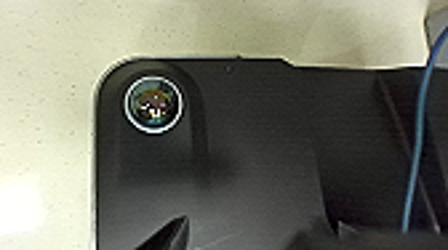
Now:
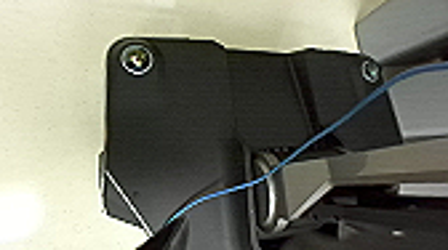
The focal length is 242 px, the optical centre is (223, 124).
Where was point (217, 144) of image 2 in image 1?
out of view
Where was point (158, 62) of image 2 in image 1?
[190, 102]
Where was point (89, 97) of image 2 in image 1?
[78, 125]
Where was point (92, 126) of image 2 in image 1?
[82, 168]
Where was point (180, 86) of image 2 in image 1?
[228, 147]
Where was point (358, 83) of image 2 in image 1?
out of view
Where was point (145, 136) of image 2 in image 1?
out of view
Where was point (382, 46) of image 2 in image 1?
out of view
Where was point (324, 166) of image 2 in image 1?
out of view
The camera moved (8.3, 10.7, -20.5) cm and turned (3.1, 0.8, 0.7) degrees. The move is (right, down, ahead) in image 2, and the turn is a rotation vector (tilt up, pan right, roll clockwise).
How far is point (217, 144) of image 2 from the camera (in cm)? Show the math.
Same point in image 1: out of view, so can't triangulate
Depth by eye ~ 43.2 cm
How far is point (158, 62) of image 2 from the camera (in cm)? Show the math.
Same point in image 1: (190, 102)
Lens distortion: small
Corrected for the turn = (190, 102) rotated by (-3.1, -0.8, -0.7) degrees = (186, 116)
Disparity in y = 116 - 62 = 54 px
Pixels from centre = 116 - 124 = -8 px
Depth = (focal length * move down - pixels from centre * move ahead) / disparity = (242 * 10.7 - (-8) * (-20.5)) / 54 = (2589.4 - 164) / 54 = 2425.4 / 54 = 44.9 cm
